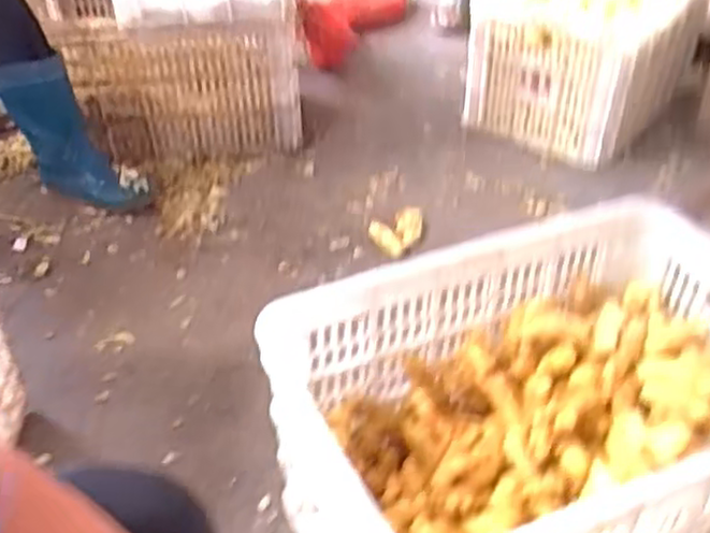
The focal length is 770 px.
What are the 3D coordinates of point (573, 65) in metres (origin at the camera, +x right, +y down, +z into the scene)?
(0.418, -0.383, 1.499)

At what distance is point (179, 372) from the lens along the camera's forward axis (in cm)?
115.8

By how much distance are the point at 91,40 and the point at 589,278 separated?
1.014m

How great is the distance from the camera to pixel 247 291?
1.242 m

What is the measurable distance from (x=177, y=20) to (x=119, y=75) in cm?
19.8

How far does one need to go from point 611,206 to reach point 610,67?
24.13 inches

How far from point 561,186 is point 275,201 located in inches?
23.84

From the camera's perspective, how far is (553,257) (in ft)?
3.097

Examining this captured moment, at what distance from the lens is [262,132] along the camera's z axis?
162.3cm

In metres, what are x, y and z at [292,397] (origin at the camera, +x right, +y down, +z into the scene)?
(-0.066, 0.139, 0.808)

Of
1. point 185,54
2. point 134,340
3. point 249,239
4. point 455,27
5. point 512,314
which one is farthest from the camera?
point 455,27

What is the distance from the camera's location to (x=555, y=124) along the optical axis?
62.96 inches

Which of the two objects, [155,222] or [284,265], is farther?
[155,222]

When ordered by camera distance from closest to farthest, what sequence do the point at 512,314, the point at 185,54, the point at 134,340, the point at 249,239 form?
the point at 512,314 < the point at 134,340 < the point at 249,239 < the point at 185,54

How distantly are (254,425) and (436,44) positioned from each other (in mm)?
1452

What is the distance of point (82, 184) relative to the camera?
1.469 meters

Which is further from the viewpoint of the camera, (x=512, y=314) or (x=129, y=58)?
(x=129, y=58)

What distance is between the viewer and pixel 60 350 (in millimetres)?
1209

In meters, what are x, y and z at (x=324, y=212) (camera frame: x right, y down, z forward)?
(-0.061, -0.109, 1.598)

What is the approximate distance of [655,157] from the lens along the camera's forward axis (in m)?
1.610

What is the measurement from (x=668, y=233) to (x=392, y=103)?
1080 mm

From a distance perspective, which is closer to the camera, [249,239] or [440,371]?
[440,371]

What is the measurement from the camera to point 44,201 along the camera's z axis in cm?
153.5
